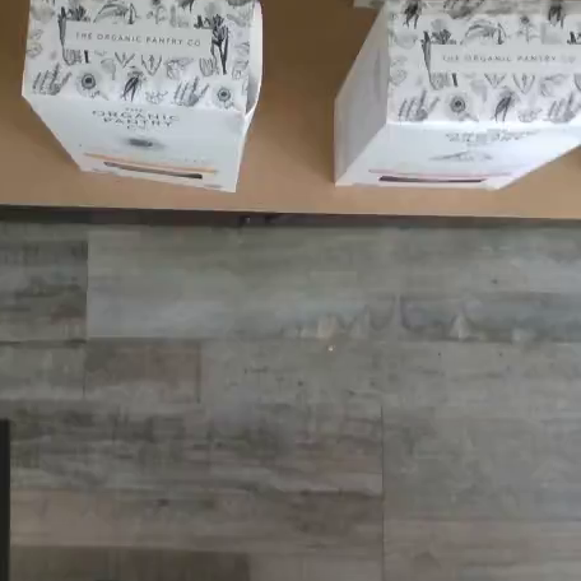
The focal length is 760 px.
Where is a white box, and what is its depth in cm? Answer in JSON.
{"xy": [143, 80], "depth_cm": 39.8}
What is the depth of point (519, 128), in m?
0.402
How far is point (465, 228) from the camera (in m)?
0.639
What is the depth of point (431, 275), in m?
0.639
